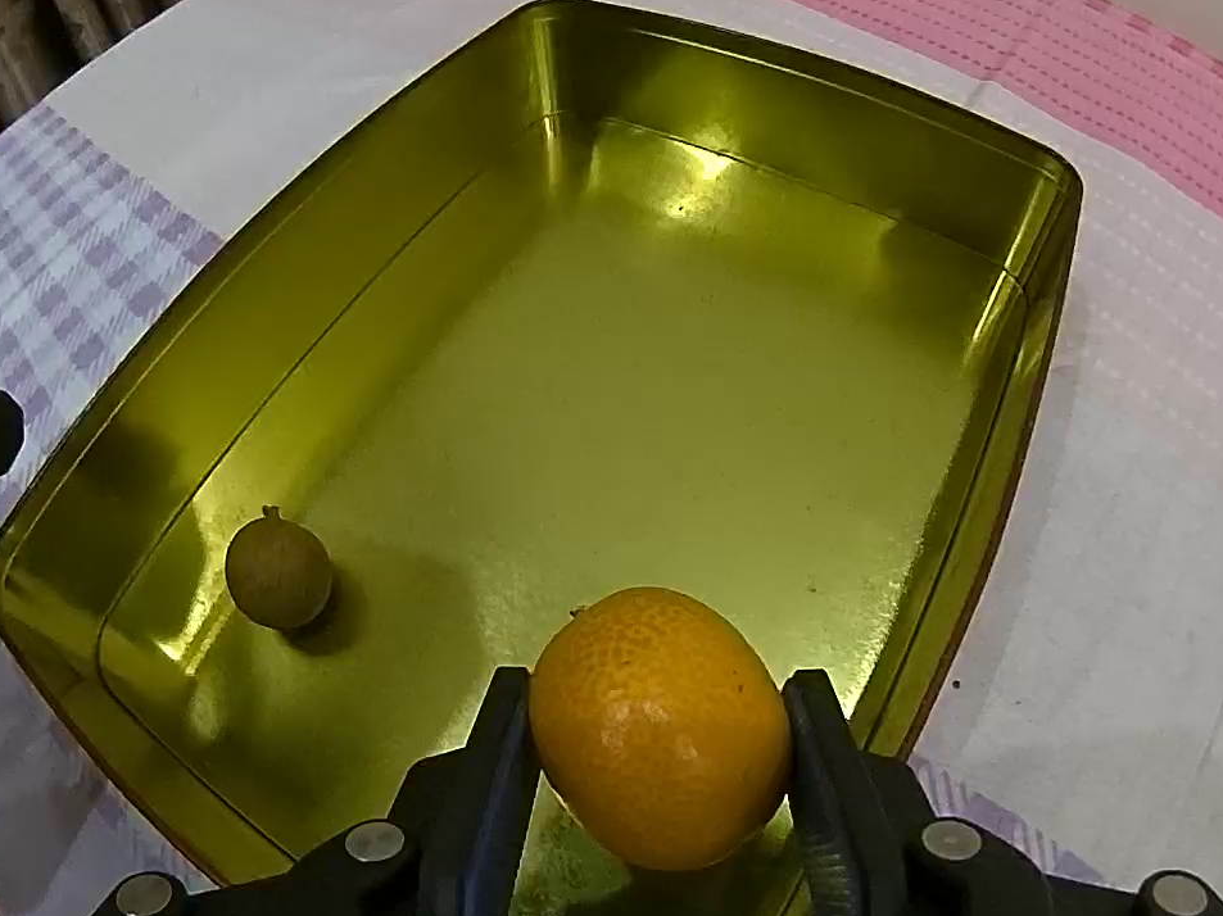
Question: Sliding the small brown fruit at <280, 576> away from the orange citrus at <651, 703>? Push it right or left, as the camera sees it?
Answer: Left

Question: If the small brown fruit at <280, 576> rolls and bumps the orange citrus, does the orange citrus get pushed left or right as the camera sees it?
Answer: Right

